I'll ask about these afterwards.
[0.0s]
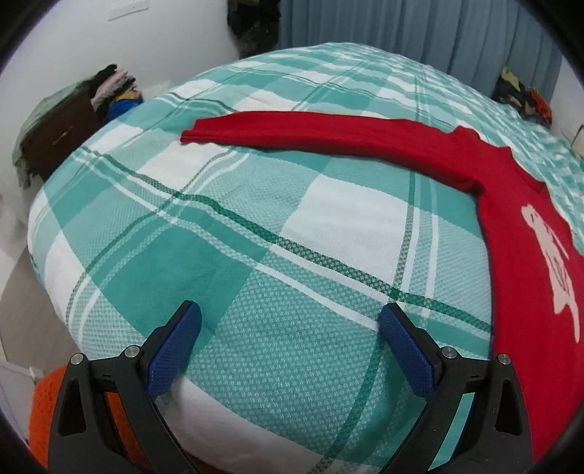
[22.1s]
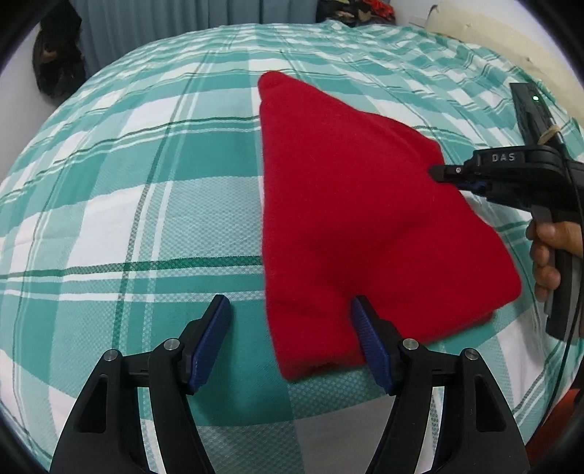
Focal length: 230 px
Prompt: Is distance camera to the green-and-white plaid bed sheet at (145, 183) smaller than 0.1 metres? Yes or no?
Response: No.

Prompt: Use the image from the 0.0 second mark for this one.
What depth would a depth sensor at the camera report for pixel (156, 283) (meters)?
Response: Depth: 0.103 metres.

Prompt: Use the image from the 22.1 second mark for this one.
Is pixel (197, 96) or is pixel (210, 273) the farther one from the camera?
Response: Pixel (197, 96) lies farther out.

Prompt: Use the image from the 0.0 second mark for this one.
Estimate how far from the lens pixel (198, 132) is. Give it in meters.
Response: Its depth is about 0.215 metres.

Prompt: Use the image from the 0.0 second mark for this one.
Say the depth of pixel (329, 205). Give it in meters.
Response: About 0.152 metres from the camera.

